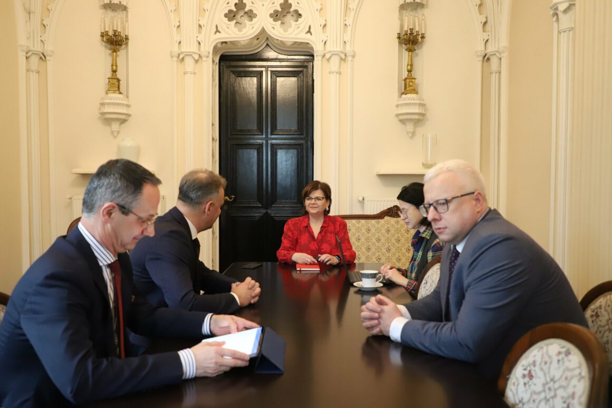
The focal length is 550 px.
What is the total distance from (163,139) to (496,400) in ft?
16.4

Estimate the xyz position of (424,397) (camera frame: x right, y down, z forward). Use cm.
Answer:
(31, 50, 142)

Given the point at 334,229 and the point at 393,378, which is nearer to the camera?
the point at 393,378

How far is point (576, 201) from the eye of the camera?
3121 millimetres

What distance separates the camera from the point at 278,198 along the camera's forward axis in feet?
20.1

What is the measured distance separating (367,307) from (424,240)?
1.26m

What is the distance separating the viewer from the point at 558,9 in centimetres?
361

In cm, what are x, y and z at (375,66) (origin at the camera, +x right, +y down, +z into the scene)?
(73, -144, 573)

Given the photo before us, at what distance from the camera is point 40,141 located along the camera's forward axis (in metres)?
5.76

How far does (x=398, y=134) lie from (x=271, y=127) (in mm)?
1410

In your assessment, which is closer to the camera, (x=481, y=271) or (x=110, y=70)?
(x=481, y=271)

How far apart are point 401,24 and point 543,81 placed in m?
1.67

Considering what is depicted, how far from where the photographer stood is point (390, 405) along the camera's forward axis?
137 centimetres

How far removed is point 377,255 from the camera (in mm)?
5176

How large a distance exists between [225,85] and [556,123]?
3539 millimetres

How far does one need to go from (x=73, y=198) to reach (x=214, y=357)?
4.74m

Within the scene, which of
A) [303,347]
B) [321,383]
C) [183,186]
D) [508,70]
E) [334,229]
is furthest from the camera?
[508,70]

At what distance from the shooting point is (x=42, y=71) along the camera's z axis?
5742 millimetres

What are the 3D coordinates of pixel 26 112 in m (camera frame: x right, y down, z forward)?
(-2.89, -0.95, 5.64)

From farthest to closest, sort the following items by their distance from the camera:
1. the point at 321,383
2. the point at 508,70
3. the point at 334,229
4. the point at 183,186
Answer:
the point at 508,70 → the point at 334,229 → the point at 183,186 → the point at 321,383

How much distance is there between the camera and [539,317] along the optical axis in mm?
1778

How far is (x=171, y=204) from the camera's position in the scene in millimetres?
5801

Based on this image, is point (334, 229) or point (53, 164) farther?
point (53, 164)
